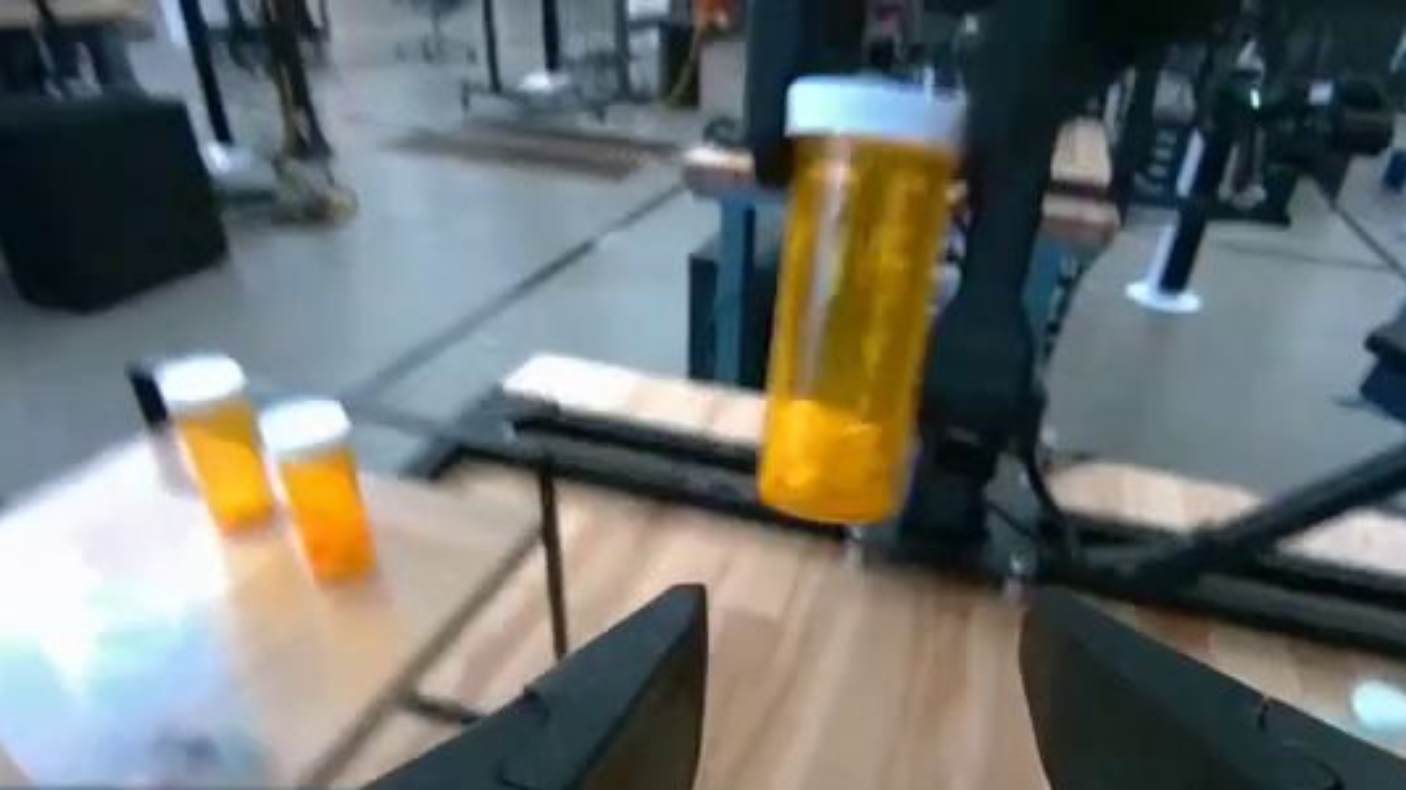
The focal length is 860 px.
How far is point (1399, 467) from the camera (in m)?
0.471
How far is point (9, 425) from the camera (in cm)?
210.6
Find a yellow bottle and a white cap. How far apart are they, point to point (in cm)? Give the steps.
Yellow bottle: at (204, 383), depth ≈ 31.1 cm
White cap: at (304, 425), depth ≈ 29.1 cm
Difference across the image ≈ 5.2 cm
Depth difference = 31.1 - 29.1 = 2.0 cm
Distance = √(difference across the image² + depth difference²) = √(5.2² + 2.0²) = 5.6 cm
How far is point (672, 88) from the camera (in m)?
5.381
